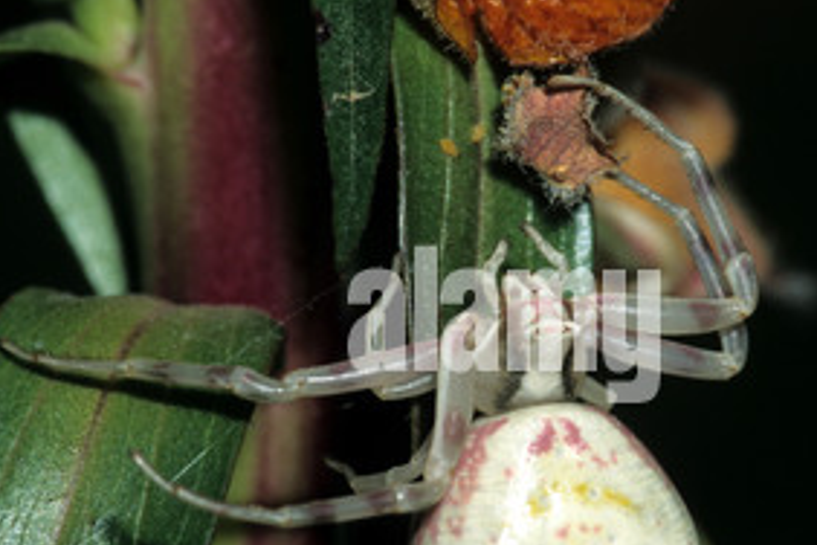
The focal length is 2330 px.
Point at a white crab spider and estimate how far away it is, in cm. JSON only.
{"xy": [514, 453], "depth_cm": 6.7}
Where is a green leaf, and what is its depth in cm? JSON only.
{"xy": [59, 534], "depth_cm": 5.9}
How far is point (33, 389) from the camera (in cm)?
6.0
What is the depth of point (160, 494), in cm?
5.9
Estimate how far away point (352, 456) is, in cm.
7.0
